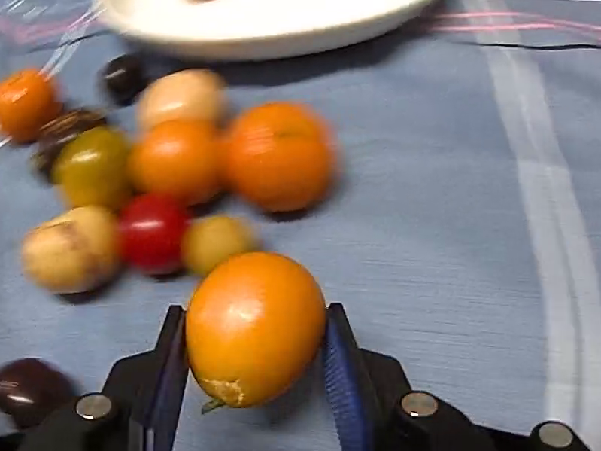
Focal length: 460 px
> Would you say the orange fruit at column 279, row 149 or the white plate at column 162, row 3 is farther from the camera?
The white plate.
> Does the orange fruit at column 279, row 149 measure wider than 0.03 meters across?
Yes.
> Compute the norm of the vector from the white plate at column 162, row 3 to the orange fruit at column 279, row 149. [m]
0.221 meters.
